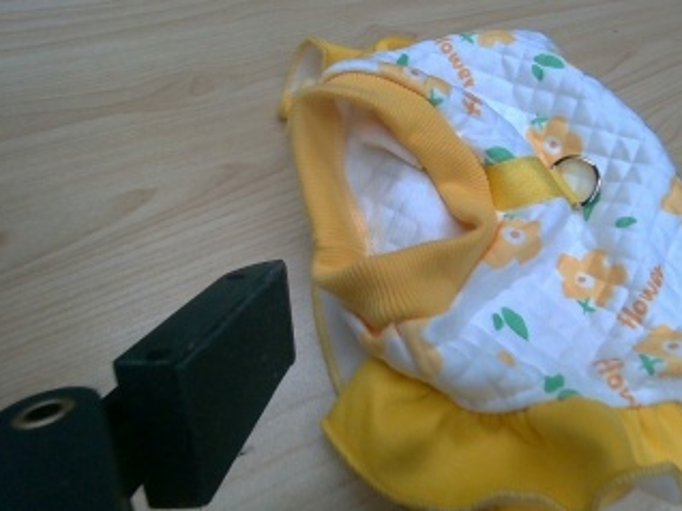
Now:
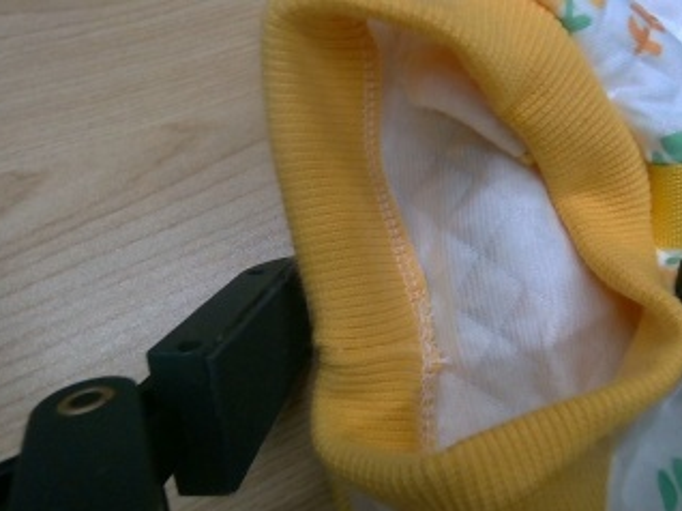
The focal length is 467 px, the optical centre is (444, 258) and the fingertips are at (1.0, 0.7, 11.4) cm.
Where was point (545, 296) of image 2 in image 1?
[430, 229]
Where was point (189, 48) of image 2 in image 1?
[234, 127]
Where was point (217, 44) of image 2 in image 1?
[249, 124]
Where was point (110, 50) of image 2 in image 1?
[189, 129]
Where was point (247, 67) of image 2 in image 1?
[267, 135]
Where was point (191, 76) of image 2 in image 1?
[235, 141]
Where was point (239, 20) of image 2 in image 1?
[261, 112]
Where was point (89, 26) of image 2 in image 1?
[177, 118]
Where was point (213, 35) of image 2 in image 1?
[247, 120]
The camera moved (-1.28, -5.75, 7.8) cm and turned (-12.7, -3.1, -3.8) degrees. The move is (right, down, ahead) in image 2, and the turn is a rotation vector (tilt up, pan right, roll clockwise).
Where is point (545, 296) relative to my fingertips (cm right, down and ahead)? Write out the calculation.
In image 1: (430, 229)
Lens distortion: small
Corrected for the turn = (430, 229) rotated by (12.7, 3.1, 3.8) degrees = (461, 122)
Shift in y = 122 - 296 = -174 px
Pixels from centre = 122 - 258 = -136 px
Depth = (focal length · move down - pixels from centre · move ahead) / shift = (467 · (-5.75) - (-136) · 7.8) / (-174) = (-2685.25 - (-1060.8)) / (-174) = -1624.45 / (-174) = 9.3 cm
Right of the camera = (x - centre x) · depth / focal length = (545 - 444) · 9.3 / 467 = 2.0 cm
Down from the camera = (y - centre y) · depth / focal length = (296 - 258) · 9.3 / 467 = 0.8 cm
From the fingertips = (right, down, depth) - fingertips = (2.0, 0.8, 9.3) - (1.0, 0.7, 11.4) = (1.0, 0.1, -2.1) cm
Between the fingers? yes
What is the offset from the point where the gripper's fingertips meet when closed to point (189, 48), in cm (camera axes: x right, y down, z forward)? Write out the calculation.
In image 1: (234, 127)
Lens distortion: small
Corrected for the turn = (234, 127) rotated by (12.7, 3.1, 3.8) degrees = (259, -4)
Shift in x = 259 - 189 = 70 px
Pixels from centre = 259 - 444 = -185 px
Depth = (focal length · move right - pixels from centre · move ahead) / shift = (467 · (-1.28) - (-185) · 7.8) / 70 = (-597.76 - (-1443)) / 70 = 845.24 / 70 = 12.1 cm
Right of the camera = (x - centre x) · depth / focal length = (189 - 444) · 12.1 / 467 = -6.6 cm
Down from the camera = (y - centre y) · depth / focal length = (48 - 258) · 12.1 / 467 = -5.4 cm
From the fingertips = (right, down, depth) - fingertips = (-6.6, -5.4, 12.1) - (1.0, 0.7, 11.4) = (-7.6, -6.1, 0.7) cm
Between the fingers? no
